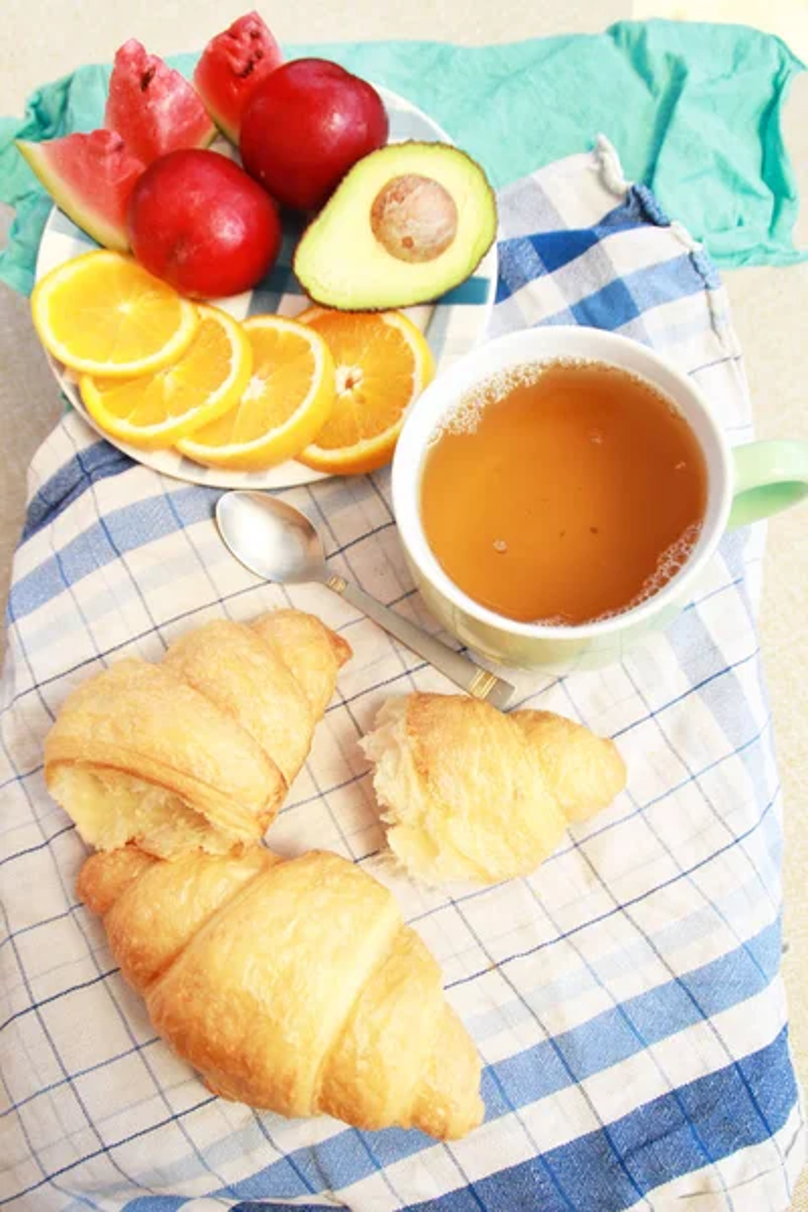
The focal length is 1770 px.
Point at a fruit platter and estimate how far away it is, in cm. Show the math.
Location: (257, 263)
Opposite edges: (39, 267), (495, 259)
Size in the image = √((495 − 39)² + (267 − 259)²) = 456 px
Physical size ≈ 19.1 cm
Distance = focal length × physical size / size in the image = 1770 × 19.1 / 456 = 74.1 cm
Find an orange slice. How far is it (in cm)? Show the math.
Location: (366, 386)
Opposite edges: (350, 473), (382, 312)
Size in the image = √((382 − 350)² + (473 − 312)²) = 164 px
Physical size ≈ 6.9 cm
Distance = focal length × physical size / size in the image = 1770 × 6.9 / 164 = 74.5 cm
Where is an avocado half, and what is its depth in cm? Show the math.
Location: (398, 229)
Opposite edges: (304, 287), (485, 176)
Size in the image = √((485 − 304)² + (287 − 176)²) = 212 px
Physical size ≈ 8.8 cm
Distance = focal length × physical size / size in the image = 1770 × 8.8 / 212 = 73.5 cm
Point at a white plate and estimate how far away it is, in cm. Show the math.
Location: (287, 299)
Opposite edges: (65, 388), (493, 247)
Size in the image = √((493 − 65)² + (388 − 247)²) = 451 px
Physical size ≈ 19.3 cm
Distance = focal length × physical size / size in the image = 1770 × 19.3 / 451 = 75.7 cm
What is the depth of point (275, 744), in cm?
67.6
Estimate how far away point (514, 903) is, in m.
0.706
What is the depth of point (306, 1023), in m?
0.634
